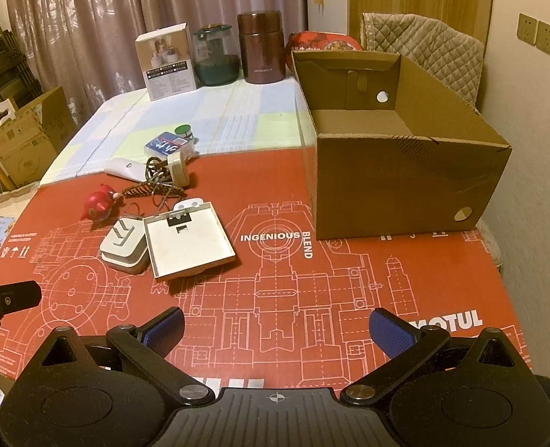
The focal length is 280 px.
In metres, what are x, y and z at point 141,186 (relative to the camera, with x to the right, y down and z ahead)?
(-0.200, -0.058, 0.393)

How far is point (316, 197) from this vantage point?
0.270 metres

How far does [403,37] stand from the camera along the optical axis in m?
0.615

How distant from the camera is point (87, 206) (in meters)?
0.340

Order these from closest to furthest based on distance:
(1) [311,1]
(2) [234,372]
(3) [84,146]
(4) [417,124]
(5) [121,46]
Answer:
(2) [234,372] → (4) [417,124] → (3) [84,146] → (1) [311,1] → (5) [121,46]

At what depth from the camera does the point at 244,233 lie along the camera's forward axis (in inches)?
13.07

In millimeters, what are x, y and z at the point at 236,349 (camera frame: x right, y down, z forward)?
(-34, 112, 236)

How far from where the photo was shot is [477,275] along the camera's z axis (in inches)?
10.25

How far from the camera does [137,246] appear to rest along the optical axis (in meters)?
0.294

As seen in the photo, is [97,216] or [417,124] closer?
[97,216]

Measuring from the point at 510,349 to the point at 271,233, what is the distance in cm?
28.0

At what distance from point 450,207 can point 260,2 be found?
1.481 m

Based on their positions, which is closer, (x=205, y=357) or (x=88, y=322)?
(x=205, y=357)

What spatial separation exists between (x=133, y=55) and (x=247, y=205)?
5.272 feet

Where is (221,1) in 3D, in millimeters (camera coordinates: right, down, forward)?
(-283, -1186, 1150)

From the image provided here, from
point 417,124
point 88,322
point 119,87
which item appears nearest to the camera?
point 88,322

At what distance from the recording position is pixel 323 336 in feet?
0.779

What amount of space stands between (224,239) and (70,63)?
6.204ft

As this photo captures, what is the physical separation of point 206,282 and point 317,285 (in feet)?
0.375

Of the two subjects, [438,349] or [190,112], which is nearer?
[438,349]

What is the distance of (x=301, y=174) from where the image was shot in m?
0.403

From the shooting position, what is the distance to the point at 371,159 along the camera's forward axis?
0.235 meters

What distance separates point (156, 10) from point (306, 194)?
1.484m
